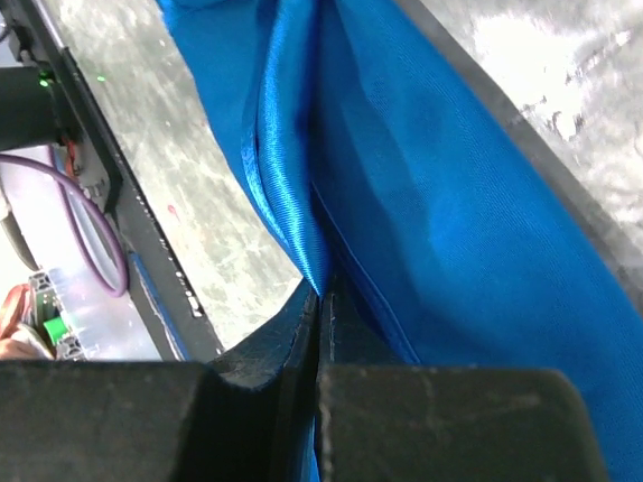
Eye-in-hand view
Operator: Can you tell how much farther the camera is from the point at (119, 342) than from the point at (434, 58)? (in metres)
Robot: 0.386
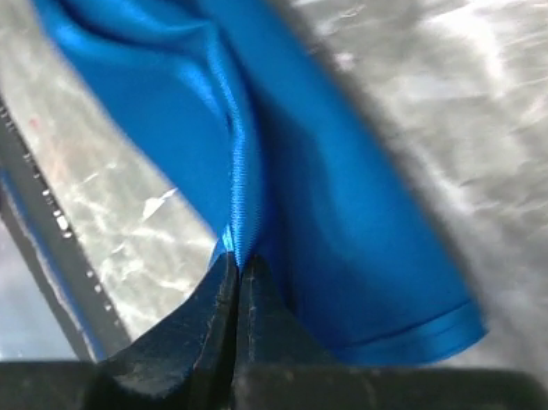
Operator: Can you tell how much farther the camera is from the point at (71, 270) than from the point at (182, 11)? (in metres)
Robot: 0.217
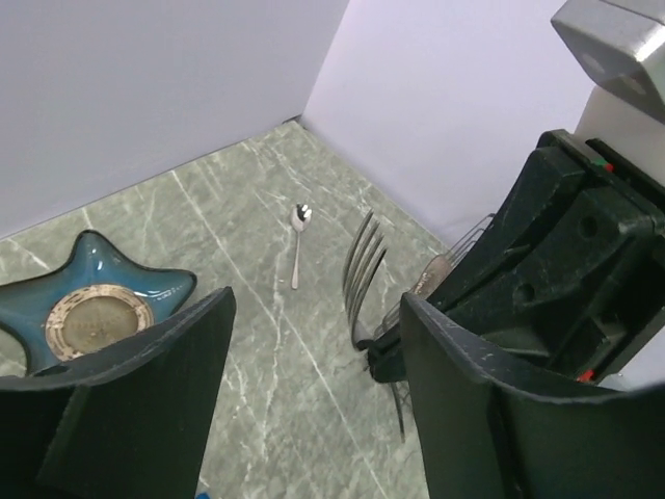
Operator: Can you tell how much farther the camera is from the point at (348, 378) than from the point at (382, 342)? (in metres)
Robot: 0.364
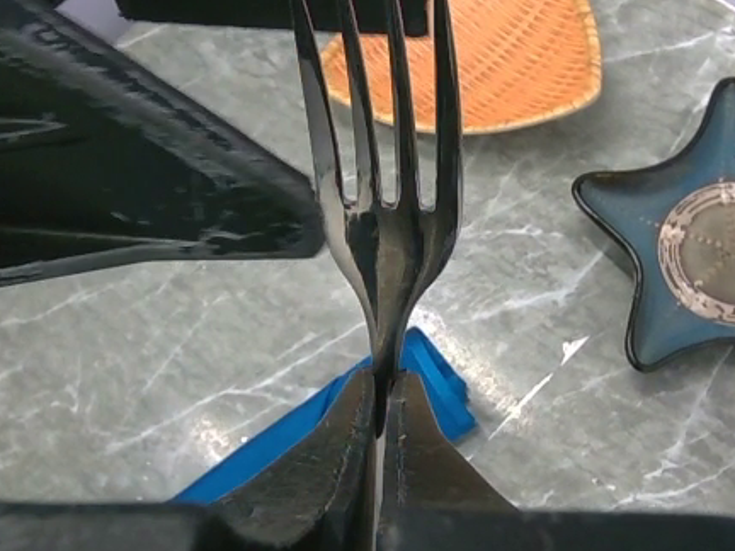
Operator: Can you tell how much farther the camera is from the point at (596, 257) than from the point at (97, 245)? (in metres)
Robot: 0.363
